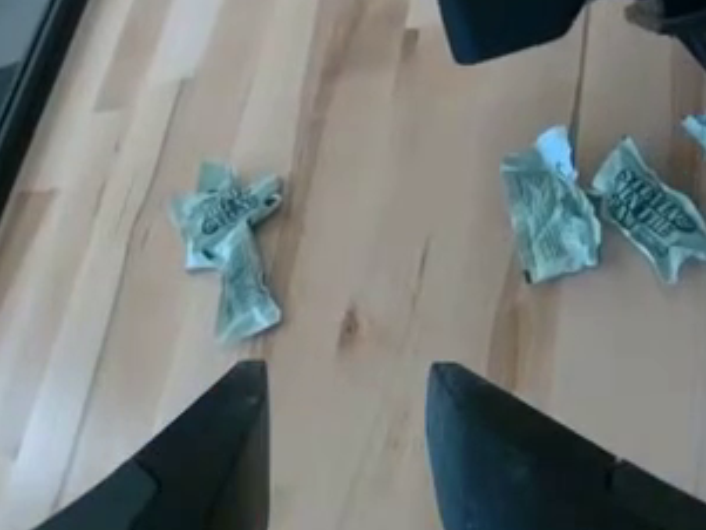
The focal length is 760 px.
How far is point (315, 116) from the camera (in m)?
0.38
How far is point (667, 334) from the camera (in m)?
0.25
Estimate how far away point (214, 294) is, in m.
0.36
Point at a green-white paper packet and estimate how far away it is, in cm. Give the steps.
Pixel: (657, 216)
Endpoints: (632, 243), (683, 198)
Size in the image = sqrt((683 - 632)**2 + (243 - 198)**2) = 68 px
Physical size ~ 2.2 cm
Depth = focal length * physical size / size in the image = 760 * 2.2 / 68 = 24.6 cm
